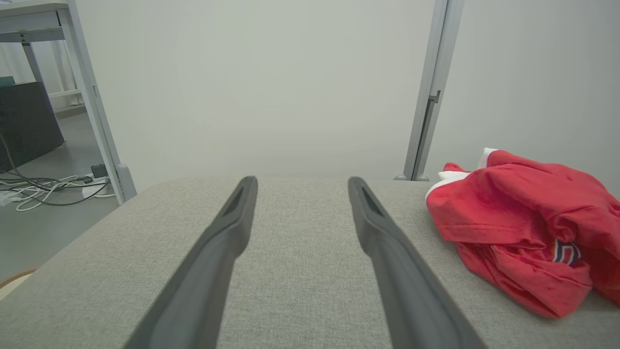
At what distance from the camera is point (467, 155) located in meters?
0.710

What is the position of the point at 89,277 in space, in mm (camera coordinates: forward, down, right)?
(251, 121, -243)

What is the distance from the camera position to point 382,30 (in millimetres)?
592

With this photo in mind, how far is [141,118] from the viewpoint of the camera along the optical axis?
733mm

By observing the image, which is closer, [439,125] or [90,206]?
[439,125]

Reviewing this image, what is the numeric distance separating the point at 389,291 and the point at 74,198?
4.706ft

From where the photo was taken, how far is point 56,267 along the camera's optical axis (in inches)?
10.68

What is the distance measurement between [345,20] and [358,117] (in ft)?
0.814

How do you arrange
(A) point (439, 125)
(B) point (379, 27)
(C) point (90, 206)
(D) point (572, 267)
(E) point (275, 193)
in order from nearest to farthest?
(D) point (572, 267) < (E) point (275, 193) < (B) point (379, 27) < (A) point (439, 125) < (C) point (90, 206)

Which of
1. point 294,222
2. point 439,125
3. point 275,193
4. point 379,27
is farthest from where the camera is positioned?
point 439,125

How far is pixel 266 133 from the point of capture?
724 millimetres

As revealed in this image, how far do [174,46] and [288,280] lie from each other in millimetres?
693

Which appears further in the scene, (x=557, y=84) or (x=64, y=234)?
(x=64, y=234)

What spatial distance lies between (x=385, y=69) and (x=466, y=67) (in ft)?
0.686

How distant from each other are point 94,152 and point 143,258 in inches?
67.70

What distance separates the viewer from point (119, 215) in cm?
37.2

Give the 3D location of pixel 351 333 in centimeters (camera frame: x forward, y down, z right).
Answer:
(19.6, 13.8, 3.6)

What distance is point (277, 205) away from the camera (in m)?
0.366

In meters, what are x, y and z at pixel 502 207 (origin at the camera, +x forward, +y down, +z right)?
(0.235, 0.040, 0.196)

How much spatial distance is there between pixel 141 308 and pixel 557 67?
97.7 centimetres

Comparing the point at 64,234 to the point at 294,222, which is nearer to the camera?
the point at 294,222

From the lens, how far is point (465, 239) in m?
0.247

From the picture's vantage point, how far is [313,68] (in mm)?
641
